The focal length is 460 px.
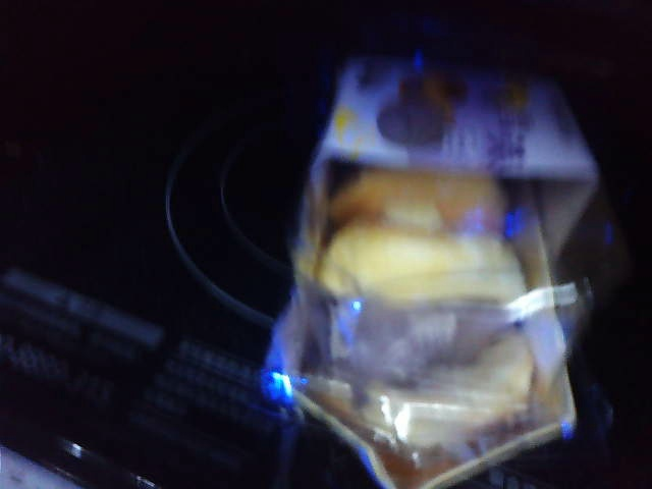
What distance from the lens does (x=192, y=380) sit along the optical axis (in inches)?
5.34

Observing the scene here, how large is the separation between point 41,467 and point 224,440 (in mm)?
47

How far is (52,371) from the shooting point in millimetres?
135

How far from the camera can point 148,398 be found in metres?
0.13

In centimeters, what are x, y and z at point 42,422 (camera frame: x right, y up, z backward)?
(-7.9, -4.9, -12.7)

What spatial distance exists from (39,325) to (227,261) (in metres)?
0.06

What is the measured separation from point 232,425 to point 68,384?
49 millimetres

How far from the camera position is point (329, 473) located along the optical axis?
11.8 cm

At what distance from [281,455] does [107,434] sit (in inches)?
1.87

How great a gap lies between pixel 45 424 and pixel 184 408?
0.122ft

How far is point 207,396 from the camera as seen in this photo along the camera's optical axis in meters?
0.13

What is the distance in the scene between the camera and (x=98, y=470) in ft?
0.39

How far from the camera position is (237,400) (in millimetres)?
133

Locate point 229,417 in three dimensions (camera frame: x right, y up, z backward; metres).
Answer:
(-0.028, -0.049, -0.130)

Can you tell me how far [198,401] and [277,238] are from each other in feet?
0.21

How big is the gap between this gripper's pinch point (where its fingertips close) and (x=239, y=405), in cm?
4.1

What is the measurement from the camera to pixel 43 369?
136 millimetres

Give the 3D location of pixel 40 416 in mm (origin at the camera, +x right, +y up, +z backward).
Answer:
(-80, -48, -128)

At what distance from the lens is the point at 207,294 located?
0.15m
